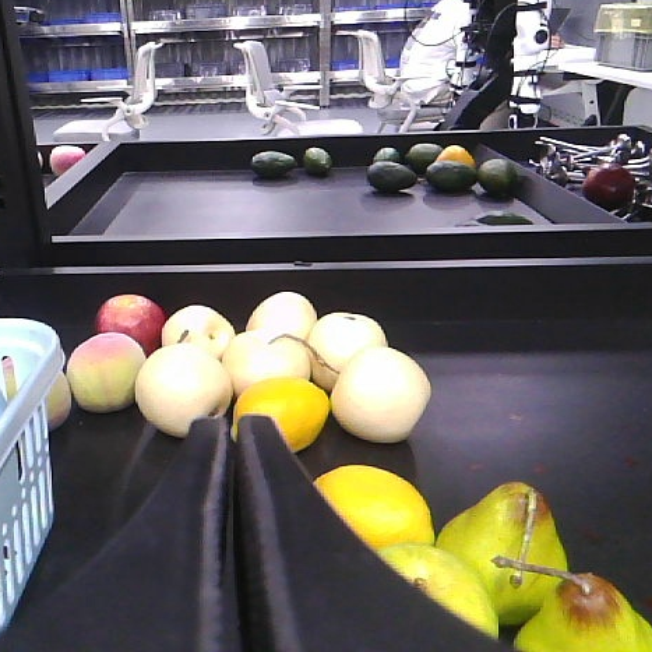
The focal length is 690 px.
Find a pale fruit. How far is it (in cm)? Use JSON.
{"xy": [384, 390], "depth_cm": 56.6}
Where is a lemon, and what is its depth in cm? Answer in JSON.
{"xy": [293, 401], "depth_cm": 56.8}
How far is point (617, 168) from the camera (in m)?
1.155
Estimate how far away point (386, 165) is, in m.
1.338
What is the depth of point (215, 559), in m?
0.076
